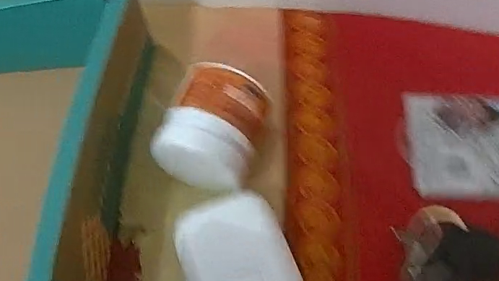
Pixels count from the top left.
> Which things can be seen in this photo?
There is a white-lidded tub, a white plastic container, a printed paper-like item and a dark object on a red surface, beside a teal-edged panel.
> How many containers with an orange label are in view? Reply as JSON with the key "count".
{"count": 1}
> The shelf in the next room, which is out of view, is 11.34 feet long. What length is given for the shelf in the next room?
11.34 feet
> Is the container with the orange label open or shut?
It is shut, with its lid on.
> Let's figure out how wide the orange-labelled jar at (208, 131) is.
41 mm
